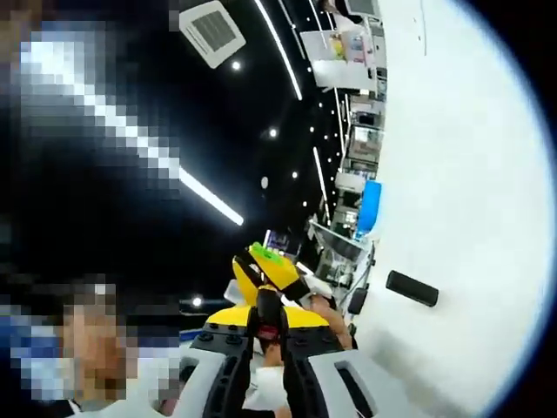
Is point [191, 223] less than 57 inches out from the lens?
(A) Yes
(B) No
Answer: B
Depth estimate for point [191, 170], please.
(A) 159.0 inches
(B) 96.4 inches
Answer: B
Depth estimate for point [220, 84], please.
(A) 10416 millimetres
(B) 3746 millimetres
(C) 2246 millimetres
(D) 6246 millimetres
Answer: C
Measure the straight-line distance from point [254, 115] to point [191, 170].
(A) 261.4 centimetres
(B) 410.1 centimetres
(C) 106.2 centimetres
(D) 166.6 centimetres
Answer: D
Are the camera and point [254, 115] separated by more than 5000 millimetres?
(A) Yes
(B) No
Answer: B
